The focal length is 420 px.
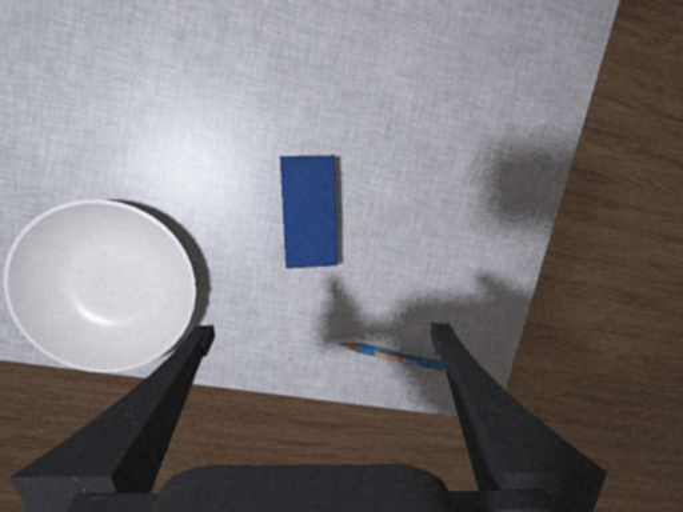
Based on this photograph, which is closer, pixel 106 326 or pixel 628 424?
pixel 106 326

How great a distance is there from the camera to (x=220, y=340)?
1.369ft

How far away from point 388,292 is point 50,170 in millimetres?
332

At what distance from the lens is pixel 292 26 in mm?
373

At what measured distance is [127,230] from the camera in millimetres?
377

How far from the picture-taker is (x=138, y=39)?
1.174ft

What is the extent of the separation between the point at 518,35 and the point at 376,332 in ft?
1.064

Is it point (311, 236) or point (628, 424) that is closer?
point (311, 236)

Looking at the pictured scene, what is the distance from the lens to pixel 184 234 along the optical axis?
393 millimetres

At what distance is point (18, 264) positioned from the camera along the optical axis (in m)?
0.350

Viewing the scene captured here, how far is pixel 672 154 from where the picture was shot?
146.9 cm

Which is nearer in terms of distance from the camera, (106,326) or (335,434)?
(106,326)

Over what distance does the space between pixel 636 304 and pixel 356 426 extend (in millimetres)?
1136

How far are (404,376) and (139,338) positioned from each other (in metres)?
0.271

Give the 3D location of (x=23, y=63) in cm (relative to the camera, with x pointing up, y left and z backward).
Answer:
(16.1, 26.6, -34.9)

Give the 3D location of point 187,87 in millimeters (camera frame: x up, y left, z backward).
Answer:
(149, 136, -370)

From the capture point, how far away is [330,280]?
1.384ft
